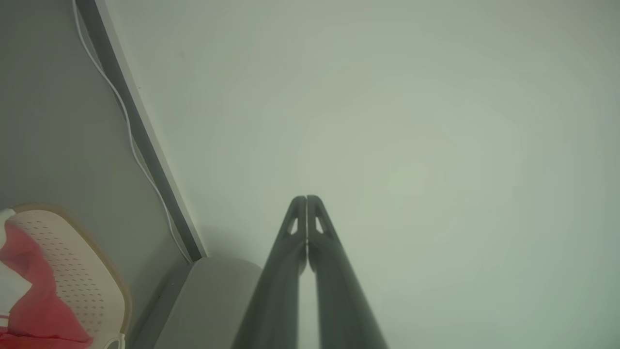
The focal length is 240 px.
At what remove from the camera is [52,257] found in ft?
1.194

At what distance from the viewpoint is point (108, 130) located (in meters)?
0.576

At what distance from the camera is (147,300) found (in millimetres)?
679

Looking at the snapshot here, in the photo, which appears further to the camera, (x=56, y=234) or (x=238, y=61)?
(x=238, y=61)

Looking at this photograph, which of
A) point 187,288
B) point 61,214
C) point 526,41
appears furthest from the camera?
point 187,288

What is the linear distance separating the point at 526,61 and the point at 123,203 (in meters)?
1.071

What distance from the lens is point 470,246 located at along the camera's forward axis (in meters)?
0.819

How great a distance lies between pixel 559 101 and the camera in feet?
1.881

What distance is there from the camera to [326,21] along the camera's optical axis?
50.9 cm

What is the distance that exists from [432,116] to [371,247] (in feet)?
1.584

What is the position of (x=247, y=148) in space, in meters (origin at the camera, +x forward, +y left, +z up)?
(0.678, 0.179, 0.104)

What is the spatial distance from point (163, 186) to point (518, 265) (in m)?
1.292

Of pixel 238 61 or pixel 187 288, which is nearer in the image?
pixel 238 61

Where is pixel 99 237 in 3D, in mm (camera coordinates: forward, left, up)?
(534, 494, -124)

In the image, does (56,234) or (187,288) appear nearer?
(56,234)

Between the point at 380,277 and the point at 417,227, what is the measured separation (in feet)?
0.927

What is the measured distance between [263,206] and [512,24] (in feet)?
2.613

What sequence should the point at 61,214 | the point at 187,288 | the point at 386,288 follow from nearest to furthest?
the point at 61,214
the point at 187,288
the point at 386,288

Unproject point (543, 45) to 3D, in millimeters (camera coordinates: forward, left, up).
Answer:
(515, -542, 324)

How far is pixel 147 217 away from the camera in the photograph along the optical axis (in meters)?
0.702

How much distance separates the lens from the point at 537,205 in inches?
28.21

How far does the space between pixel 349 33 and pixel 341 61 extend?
0.058m

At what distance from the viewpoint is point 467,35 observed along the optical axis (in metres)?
0.515
